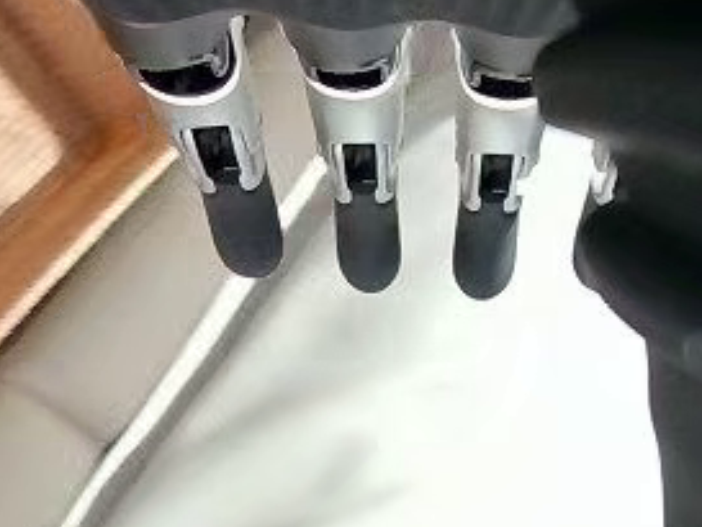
1. Is the point at <235, 407> further back in the scene than the point at <214, 91>? Return a boolean.
true
2. What's the depth to the point at <687, 60>? Roughly is fine.
53 millimeters
3. How much distance lies between the point at <235, 407> and the point at <176, 268>, point to point? Roughly is fine.
126 millimeters
4. Given the point at <240, 412> and the point at <158, 21>, return the one farther from the camera.
the point at <240, 412>
5. Looking at this photo, what's the depth of the point at <567, 420>? Roughly is fine.
582 millimeters
6. At what distance from the camera does the point at <176, 268> appear? Roughly is fine.
589 millimeters
